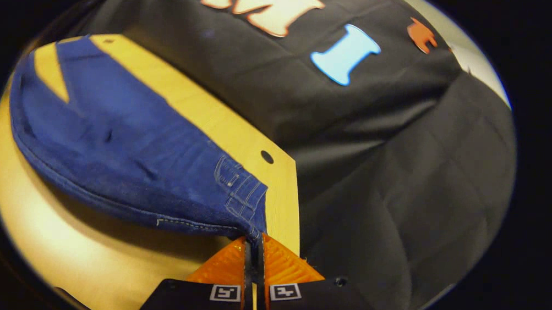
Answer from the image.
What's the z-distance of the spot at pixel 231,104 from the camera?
~0.651 metres.
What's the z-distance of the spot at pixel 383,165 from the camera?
~0.706 metres.
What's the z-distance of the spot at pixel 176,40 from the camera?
~0.457 metres.
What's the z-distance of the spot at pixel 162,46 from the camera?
~0.465 metres.
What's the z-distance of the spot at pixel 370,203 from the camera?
~0.639 metres.
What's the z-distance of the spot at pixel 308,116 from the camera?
~0.684 metres.
